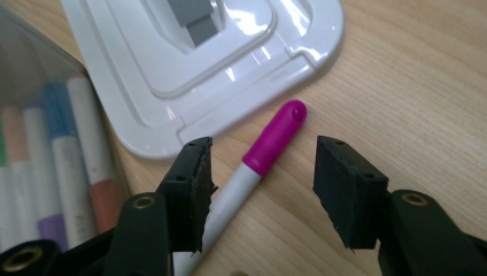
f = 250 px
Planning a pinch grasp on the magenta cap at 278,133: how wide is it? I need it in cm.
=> 1.6 cm
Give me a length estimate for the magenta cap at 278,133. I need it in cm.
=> 4.6 cm
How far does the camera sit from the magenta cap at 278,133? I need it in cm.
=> 14.0 cm
